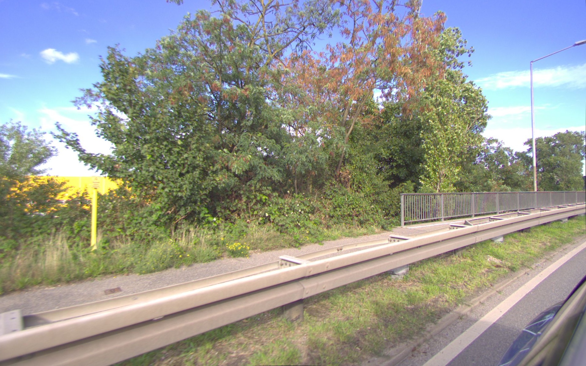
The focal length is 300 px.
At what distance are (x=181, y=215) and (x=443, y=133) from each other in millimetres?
10040

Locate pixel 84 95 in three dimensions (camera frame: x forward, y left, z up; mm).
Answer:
(7178, 4853, 1920)

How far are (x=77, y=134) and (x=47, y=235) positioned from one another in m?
1.79

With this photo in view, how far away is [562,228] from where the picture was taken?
8.65m

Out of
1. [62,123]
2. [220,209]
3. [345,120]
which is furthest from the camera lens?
[345,120]

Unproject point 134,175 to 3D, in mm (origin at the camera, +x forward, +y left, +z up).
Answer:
(5781, 2944, 76)

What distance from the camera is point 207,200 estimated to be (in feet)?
25.2

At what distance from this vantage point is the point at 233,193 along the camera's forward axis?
8348mm

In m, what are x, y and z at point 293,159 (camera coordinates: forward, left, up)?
(8.80, -0.14, 0.56)

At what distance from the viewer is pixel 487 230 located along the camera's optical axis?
18.1ft

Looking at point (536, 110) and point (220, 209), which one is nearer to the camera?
point (220, 209)

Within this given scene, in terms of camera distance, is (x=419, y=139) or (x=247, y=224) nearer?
(x=247, y=224)

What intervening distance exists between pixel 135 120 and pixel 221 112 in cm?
297

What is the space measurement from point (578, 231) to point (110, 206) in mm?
12017

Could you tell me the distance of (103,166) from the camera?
573 cm

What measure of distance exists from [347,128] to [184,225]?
5.65m

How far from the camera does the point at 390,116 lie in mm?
18121

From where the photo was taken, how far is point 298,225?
7.85m

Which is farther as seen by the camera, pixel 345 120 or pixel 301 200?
pixel 345 120

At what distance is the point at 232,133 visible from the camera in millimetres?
8164

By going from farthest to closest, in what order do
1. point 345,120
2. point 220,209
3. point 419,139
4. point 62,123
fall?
point 419,139 → point 345,120 → point 220,209 → point 62,123

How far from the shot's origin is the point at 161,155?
5.99 metres

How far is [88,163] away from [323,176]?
7229 mm
